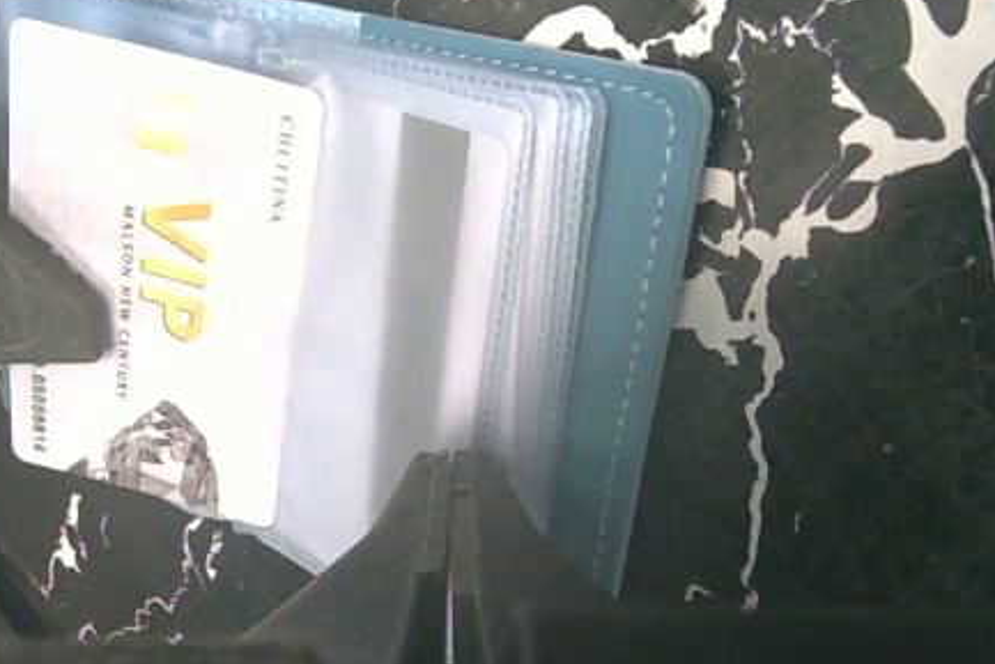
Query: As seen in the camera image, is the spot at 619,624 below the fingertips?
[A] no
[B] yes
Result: B
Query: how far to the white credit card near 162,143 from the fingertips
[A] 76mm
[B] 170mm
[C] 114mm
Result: A
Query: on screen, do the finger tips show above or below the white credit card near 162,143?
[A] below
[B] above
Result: A
